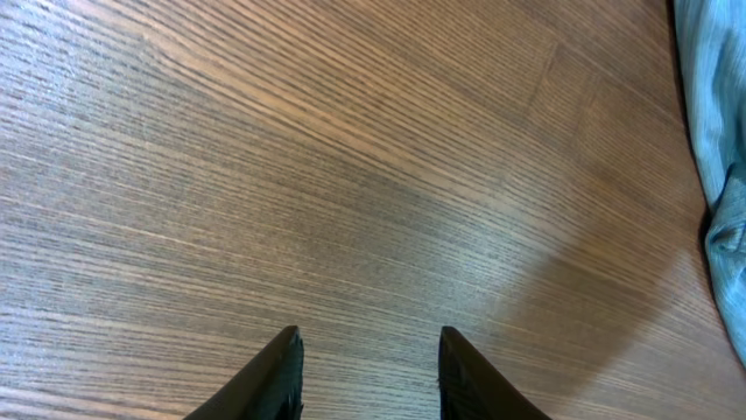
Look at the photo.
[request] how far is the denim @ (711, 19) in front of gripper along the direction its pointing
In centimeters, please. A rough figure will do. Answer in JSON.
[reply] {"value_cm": 17}
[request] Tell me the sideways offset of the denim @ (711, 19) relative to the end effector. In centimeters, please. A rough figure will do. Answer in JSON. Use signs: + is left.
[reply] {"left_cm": -19}
